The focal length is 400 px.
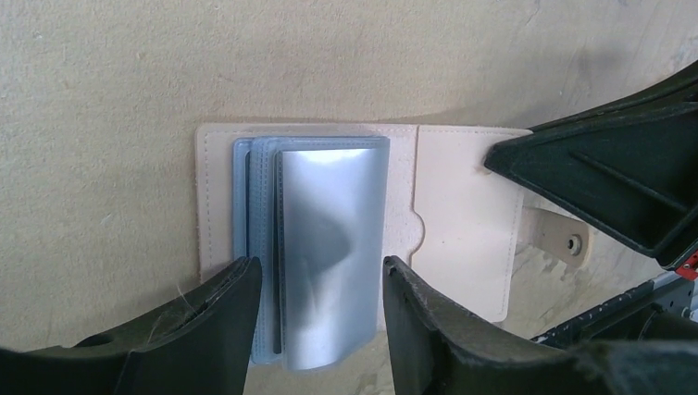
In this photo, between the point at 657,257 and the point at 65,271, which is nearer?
the point at 65,271

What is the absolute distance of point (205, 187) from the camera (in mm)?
150

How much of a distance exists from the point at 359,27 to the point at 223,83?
0.064 meters

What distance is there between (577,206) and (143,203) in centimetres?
18.3

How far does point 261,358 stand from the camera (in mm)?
168

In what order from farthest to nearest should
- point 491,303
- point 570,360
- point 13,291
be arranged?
point 491,303, point 13,291, point 570,360

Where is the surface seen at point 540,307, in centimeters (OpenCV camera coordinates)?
(14.0, 8.1, 29.4)

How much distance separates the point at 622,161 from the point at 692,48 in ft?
0.846

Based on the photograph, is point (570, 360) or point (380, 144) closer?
point (570, 360)

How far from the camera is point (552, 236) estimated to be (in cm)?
24.1

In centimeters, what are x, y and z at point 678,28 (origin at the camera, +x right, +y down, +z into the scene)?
(25.8, -13.3, 31.4)

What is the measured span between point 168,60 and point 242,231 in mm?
67

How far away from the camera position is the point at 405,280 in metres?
0.113

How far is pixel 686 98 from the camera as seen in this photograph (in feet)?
0.509

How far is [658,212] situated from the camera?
0.170 meters

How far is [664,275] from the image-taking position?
1.310ft

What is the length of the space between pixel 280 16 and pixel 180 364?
128mm

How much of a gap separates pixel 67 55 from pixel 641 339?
0.443 m

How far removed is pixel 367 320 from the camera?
18.6cm

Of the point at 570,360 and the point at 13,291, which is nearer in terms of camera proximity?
the point at 570,360

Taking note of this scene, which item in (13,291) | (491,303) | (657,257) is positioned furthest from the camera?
(491,303)

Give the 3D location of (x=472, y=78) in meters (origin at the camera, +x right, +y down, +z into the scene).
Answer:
(0.065, -0.063, 0.210)

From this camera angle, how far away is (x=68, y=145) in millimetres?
124
